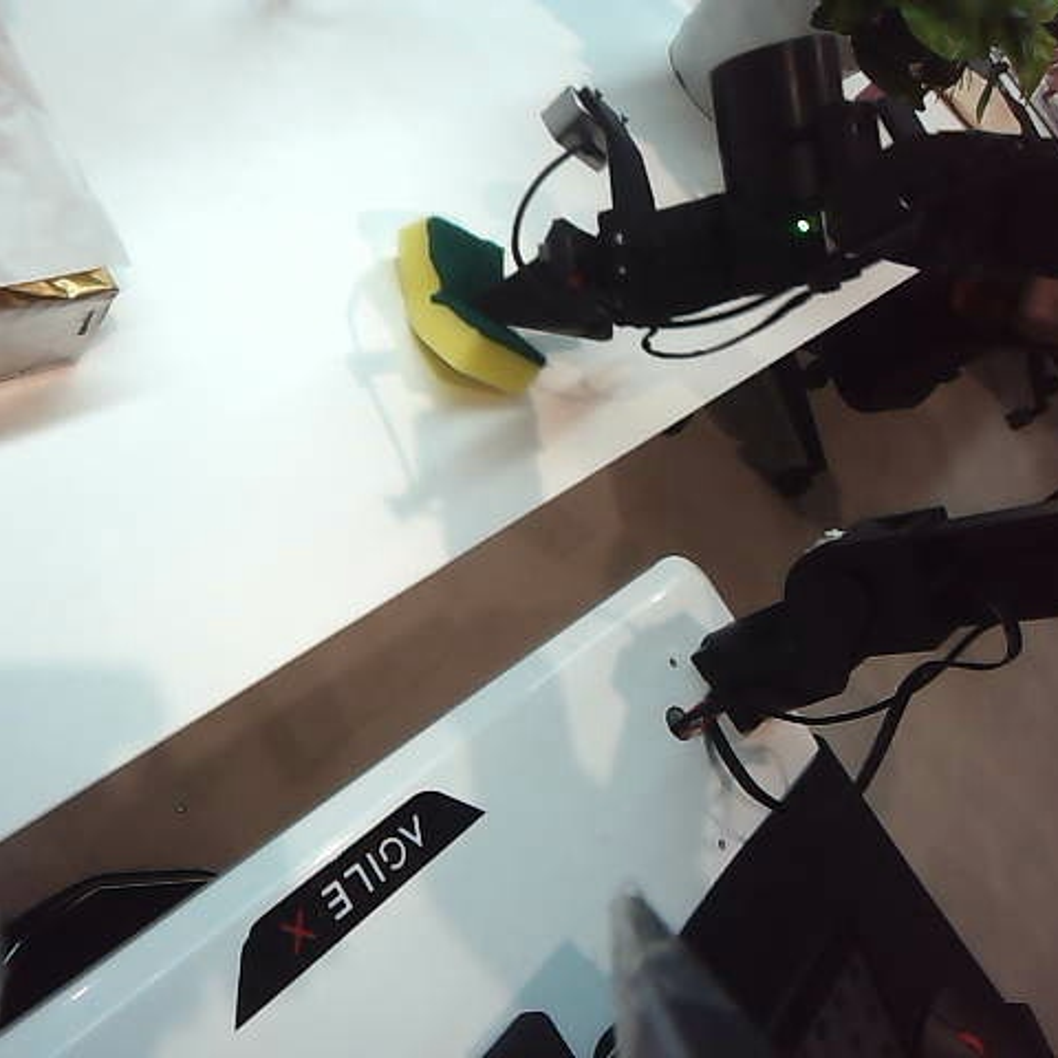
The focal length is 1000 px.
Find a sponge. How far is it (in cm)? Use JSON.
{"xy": [450, 265], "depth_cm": 56.5}
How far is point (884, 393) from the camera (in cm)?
181.4
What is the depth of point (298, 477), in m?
0.492
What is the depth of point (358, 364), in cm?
54.5
